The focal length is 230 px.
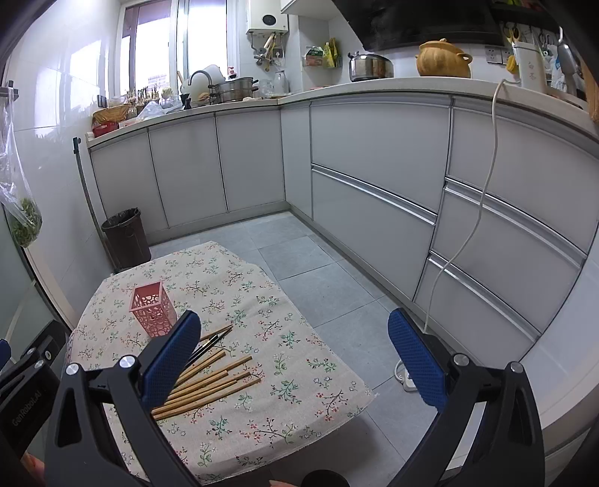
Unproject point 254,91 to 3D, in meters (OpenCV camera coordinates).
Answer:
(-0.290, -1.114, 1.353)

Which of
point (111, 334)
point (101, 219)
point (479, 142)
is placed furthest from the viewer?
point (101, 219)

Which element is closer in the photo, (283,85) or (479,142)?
(479,142)

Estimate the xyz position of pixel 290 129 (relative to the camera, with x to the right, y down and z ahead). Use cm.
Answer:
(-2.7, -68.9, 121.3)

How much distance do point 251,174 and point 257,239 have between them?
43.1cm

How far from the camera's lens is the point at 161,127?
39.89 inches

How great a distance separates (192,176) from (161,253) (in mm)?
502

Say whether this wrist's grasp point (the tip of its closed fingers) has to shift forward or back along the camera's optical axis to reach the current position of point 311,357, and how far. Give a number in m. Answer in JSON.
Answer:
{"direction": "forward", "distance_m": 0.258}

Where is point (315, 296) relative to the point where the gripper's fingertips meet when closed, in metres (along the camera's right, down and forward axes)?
(0.080, 0.157, 0.774)

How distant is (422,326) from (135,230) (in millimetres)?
1407

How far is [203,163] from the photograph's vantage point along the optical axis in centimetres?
123.2

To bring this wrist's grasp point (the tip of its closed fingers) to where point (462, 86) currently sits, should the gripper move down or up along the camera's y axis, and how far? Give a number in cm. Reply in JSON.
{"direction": "up", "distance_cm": 39.9}

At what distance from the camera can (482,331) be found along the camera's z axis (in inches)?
17.53

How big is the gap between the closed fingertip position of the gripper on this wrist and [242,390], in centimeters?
30.6

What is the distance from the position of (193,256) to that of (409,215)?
68.8 cm

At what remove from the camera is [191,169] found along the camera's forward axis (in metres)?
1.216

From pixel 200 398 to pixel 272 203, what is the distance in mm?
1375

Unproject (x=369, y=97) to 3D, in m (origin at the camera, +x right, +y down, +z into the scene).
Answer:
(0.247, -0.502, 0.623)

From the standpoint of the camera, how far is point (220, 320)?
471 millimetres

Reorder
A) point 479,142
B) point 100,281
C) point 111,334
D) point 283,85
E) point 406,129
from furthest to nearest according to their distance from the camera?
point 283,85 > point 100,281 > point 406,129 > point 111,334 > point 479,142

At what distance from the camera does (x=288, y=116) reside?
46.62 inches

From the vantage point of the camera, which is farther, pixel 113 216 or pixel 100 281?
pixel 113 216

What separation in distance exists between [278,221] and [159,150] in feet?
2.896

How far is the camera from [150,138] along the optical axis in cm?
101.2

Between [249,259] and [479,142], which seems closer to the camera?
[479,142]

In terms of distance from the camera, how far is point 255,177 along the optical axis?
4.653 ft

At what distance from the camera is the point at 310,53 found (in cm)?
122.7
